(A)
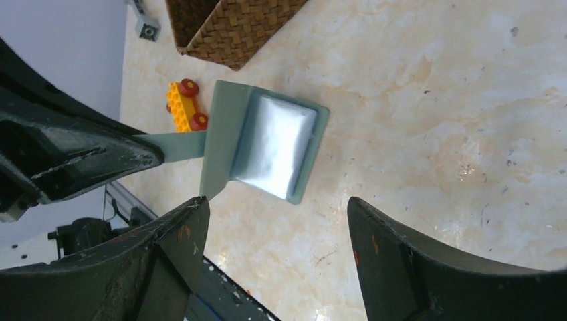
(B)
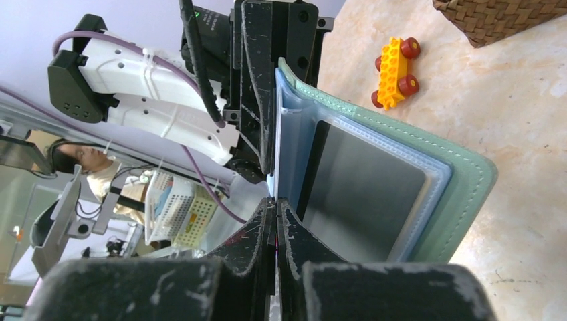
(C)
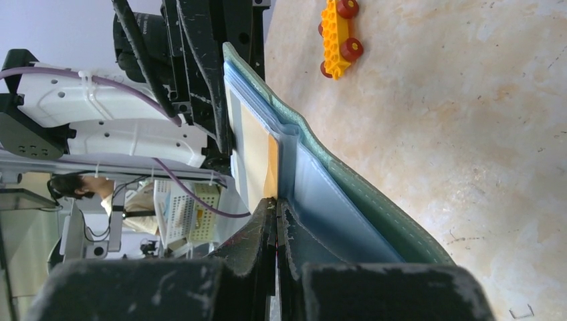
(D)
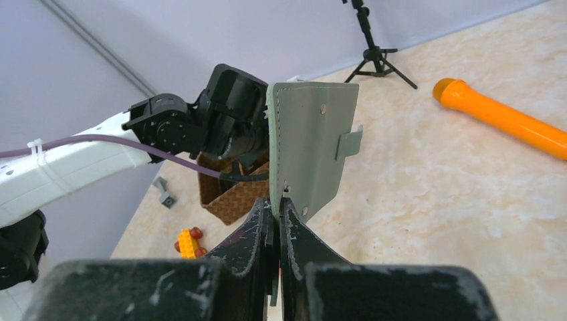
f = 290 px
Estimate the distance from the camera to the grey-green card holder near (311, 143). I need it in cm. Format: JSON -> {"answer_cm": 16}
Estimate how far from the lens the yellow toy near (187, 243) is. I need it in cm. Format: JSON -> {"answer_cm": 62}
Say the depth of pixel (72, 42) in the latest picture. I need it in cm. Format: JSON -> {"answer_cm": 85}
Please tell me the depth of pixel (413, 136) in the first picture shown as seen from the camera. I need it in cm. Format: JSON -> {"answer_cm": 22}
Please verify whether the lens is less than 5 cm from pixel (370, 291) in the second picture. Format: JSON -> {"answer": true}
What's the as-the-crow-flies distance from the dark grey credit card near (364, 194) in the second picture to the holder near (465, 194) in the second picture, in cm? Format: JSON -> {"answer_cm": 4}
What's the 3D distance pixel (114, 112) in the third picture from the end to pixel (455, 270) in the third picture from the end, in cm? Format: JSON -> {"answer_cm": 47}
